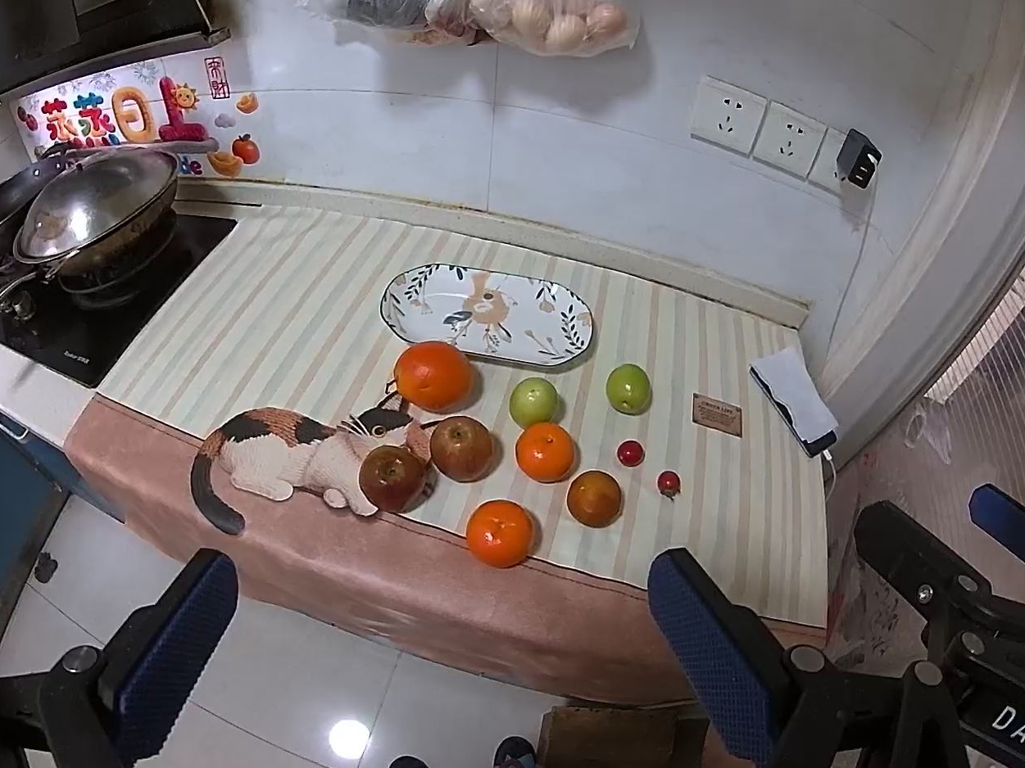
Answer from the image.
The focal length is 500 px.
To drag a cursor across this photo from the orange at (x=498, y=530) to the printed calico cat at (x=274, y=454), which way would you move the mouse, left or right?
Answer:
left
Measuring x from the photo's centre, increasing to the left, is the printed calico cat at (x=274, y=454)'s horizontal error negative or positive?
Answer:
positive
If a camera held a short fixed distance away must tile images to capture a whole object, which of the plate at (x=502, y=317) or the orange at (x=498, y=530) would need more tiles?
Answer:
the plate
Two boxes are each made to snugly fit one item, the plate at (x=502, y=317) or the orange at (x=498, y=530). Which box is made for the orange at (x=498, y=530), the bigger box or the smaller box?
Answer:
the smaller box
